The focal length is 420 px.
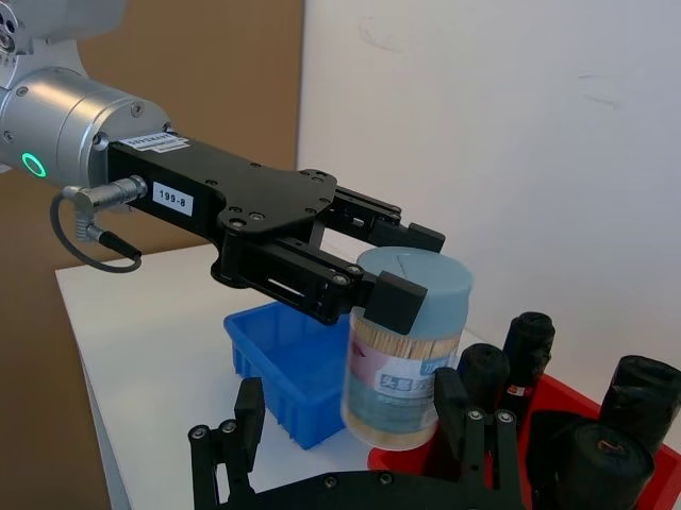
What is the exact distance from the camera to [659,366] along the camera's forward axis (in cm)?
33.1

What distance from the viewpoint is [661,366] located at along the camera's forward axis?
0.332 metres

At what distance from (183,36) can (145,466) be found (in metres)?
0.637

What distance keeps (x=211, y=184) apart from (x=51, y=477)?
1009mm

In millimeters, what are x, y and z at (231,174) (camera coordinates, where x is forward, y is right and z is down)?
(182, -47, -35)

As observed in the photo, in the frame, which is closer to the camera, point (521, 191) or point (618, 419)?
point (618, 419)

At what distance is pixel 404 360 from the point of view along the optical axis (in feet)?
0.545

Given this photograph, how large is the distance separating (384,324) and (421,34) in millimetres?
581

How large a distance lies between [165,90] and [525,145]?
22.60 inches

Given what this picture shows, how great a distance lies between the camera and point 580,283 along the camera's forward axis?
504 millimetres

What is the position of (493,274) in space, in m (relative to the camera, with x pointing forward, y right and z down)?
(0.598, 0.220, 0.027)

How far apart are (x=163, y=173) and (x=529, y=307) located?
20.65 inches

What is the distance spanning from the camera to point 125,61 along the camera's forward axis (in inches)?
25.66

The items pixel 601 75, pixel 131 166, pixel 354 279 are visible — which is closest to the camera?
pixel 354 279

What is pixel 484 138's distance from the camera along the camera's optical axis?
56.4 centimetres

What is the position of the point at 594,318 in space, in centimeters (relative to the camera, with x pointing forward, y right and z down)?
(50.1, 30.7, 7.6)

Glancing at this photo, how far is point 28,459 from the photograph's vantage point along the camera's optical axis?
813 millimetres

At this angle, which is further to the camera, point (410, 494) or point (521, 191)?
point (521, 191)

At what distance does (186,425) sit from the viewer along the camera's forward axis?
44.2 cm

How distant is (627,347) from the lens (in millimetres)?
479

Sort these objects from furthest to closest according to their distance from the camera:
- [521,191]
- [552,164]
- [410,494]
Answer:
[521,191] → [552,164] → [410,494]

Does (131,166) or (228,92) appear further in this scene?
(228,92)

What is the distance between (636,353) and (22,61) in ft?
1.943
